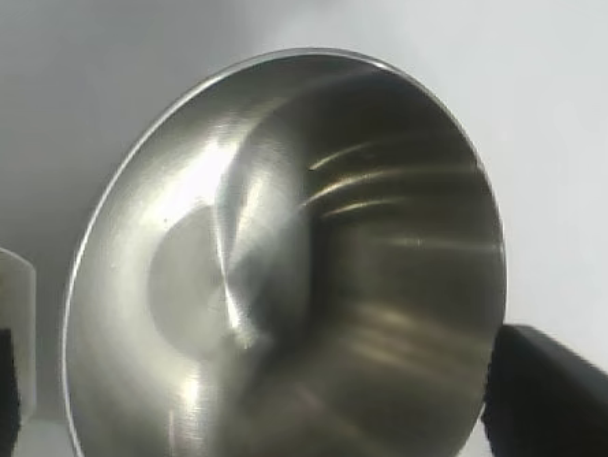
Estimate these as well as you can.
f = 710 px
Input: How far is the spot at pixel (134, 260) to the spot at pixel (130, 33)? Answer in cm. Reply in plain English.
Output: Looks like 10.9 centimeters.
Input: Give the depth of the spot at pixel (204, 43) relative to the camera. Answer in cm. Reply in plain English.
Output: Close to 35.3 centimeters.
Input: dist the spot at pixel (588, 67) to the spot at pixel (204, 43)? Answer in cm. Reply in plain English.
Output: It's about 27.1 centimeters.
